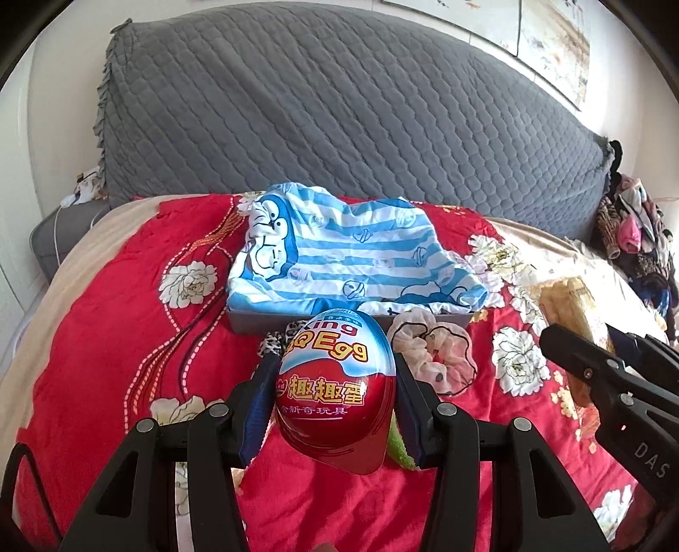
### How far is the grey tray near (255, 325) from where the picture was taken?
28.0 centimeters.

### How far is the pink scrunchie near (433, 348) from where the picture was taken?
26.2 centimeters.

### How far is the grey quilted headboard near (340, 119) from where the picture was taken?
55.3 centimeters.

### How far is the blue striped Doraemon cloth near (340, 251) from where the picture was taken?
42.9 centimeters.

